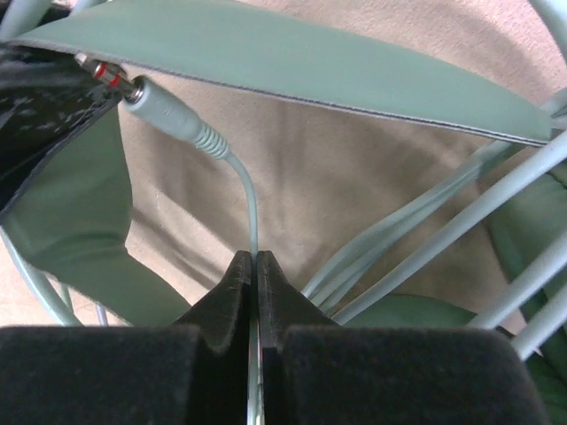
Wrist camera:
- the spot at [306, 282]/the spot at [508, 160] closer to camera: The spot at [508, 160]
- the spot at [488, 35] depth value: 0.14 metres
- the spot at [393, 243] range from camera: 0.16 metres
- camera-to-spot at [520, 50] distance: 0.14 metres
- viewer distance to the spot at [559, 179]: 0.14 metres
